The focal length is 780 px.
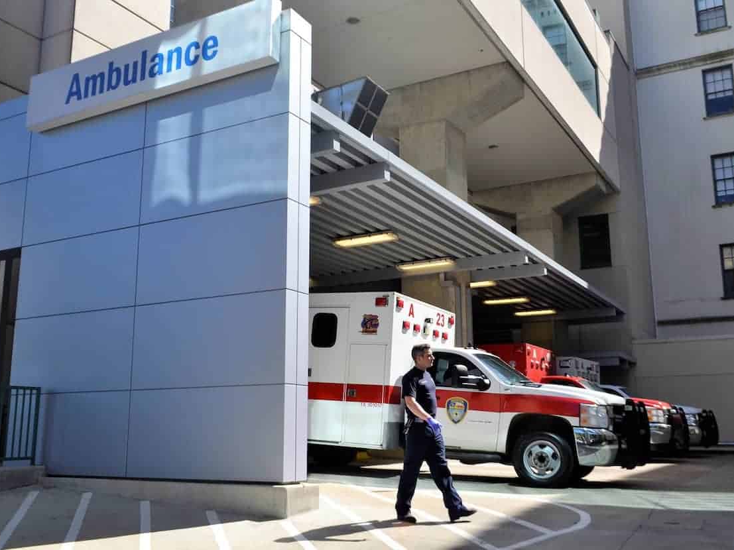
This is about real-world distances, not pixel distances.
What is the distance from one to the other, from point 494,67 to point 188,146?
1167 cm

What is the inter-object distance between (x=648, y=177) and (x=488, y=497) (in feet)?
88.5

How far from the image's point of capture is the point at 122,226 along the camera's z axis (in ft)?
35.6

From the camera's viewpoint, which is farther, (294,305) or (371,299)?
(371,299)

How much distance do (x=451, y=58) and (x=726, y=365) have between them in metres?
16.1

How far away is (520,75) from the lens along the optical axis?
2029 cm

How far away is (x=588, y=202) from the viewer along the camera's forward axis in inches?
1200

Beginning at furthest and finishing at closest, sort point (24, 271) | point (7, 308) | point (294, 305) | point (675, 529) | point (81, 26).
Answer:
point (81, 26), point (7, 308), point (24, 271), point (294, 305), point (675, 529)

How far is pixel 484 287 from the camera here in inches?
915

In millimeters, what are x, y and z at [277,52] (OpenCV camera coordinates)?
(-1132, -2825, 9841)

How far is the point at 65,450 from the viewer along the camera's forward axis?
1079 cm

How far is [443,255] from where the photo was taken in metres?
18.4

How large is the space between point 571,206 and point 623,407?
18.1 metres

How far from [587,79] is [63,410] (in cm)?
2191

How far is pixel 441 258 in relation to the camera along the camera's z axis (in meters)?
18.5

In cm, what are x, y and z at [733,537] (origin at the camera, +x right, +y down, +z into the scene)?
(347, 248, 734)

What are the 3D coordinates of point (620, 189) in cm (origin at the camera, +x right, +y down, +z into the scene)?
(980, -332, 3000)

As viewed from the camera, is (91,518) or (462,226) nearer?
(91,518)

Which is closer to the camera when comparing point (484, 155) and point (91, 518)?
point (91, 518)

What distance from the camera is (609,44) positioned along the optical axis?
31.4 meters

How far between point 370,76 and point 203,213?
39.2 ft

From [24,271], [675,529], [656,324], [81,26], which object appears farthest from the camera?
[656,324]

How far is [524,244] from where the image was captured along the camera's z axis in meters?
18.2
